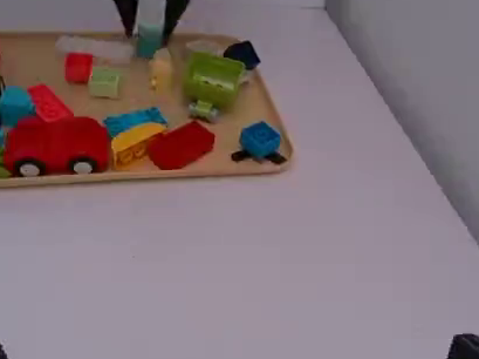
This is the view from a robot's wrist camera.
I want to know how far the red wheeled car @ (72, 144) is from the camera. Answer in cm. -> 43cm.
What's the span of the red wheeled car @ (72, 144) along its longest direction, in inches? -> 4in.
